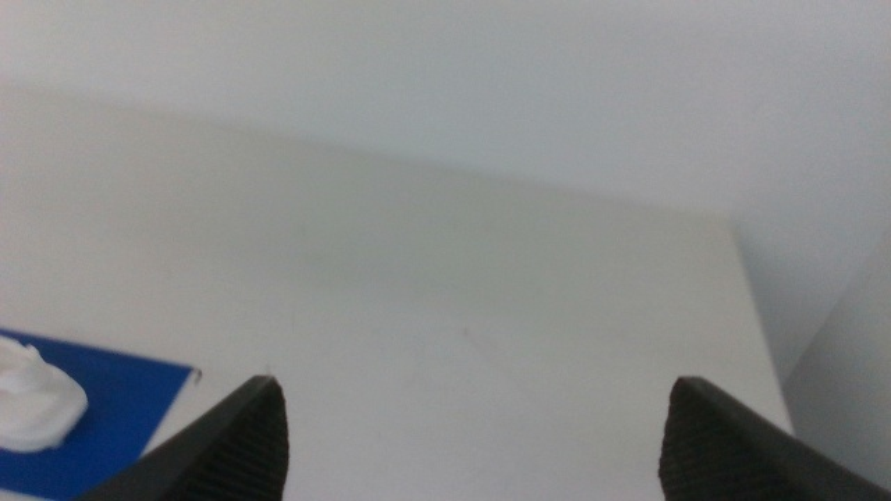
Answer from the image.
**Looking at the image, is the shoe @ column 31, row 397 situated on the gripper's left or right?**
Left.

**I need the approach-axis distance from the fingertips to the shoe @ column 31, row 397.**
20 cm.

